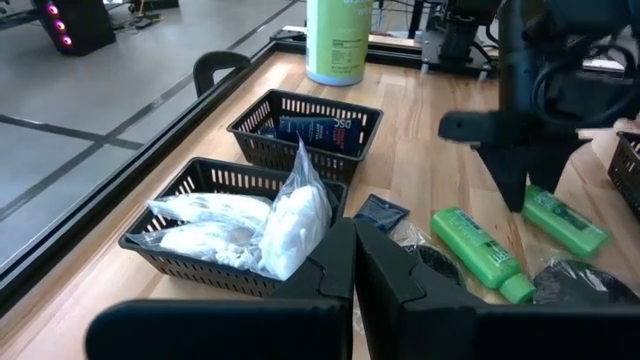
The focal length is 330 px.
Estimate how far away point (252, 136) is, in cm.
34.8
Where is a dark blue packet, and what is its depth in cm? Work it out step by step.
Position in the image: (378, 211)
Endpoints: (363, 205), (399, 222)
Apparent size = √((399 - 363)² + (222 - 205)²) = 40 px
Physical size ≈ 4.0 cm
Distance = focal length · physical size / apparent size = 330 · 4.0 / 40 = 33.0 cm
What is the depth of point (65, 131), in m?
2.00
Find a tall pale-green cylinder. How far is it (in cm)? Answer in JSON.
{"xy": [338, 18], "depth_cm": 49.5}
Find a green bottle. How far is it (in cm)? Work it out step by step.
Position in the image: (490, 261)
Endpoints: (470, 270), (495, 242)
Apparent size = √((495 - 470)² + (270 - 242)²) = 38 px
Physical size ≈ 3.3 cm
Distance = focal length · physical size / apparent size = 330 · 3.3 / 38 = 28.7 cm
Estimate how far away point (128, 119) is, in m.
2.12
